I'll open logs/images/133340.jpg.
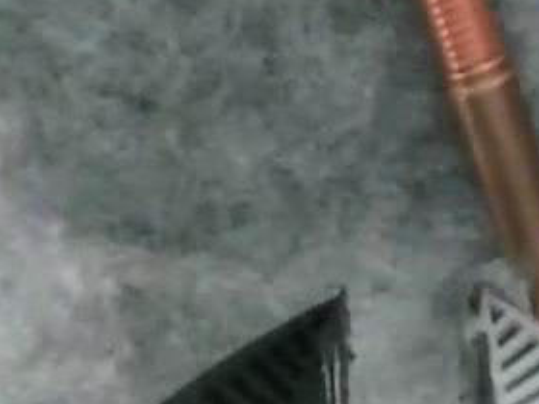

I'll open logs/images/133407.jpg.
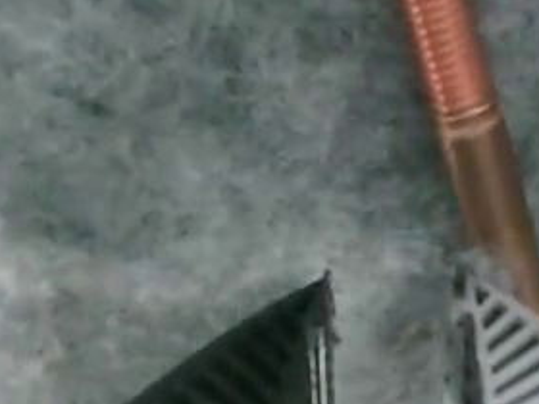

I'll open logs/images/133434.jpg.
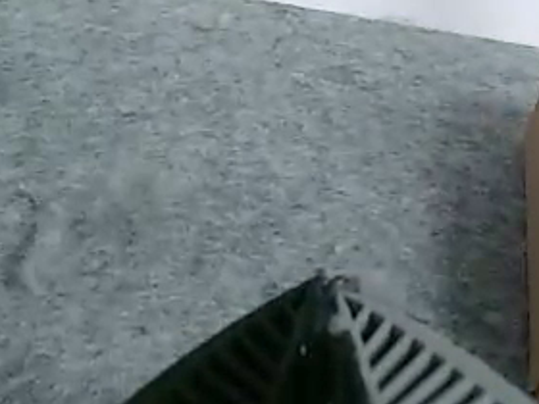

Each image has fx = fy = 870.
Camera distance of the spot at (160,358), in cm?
Roughly 26cm
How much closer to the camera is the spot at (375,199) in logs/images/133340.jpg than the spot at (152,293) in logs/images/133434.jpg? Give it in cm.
14cm
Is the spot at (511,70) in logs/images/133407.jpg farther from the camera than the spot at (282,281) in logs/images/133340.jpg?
Nope
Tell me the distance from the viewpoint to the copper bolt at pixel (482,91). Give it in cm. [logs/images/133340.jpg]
Roughly 12cm
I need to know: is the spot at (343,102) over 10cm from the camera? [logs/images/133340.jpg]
Yep
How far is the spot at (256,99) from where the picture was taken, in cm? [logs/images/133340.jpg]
Roughly 14cm
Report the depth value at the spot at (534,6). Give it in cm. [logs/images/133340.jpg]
Roughly 12cm
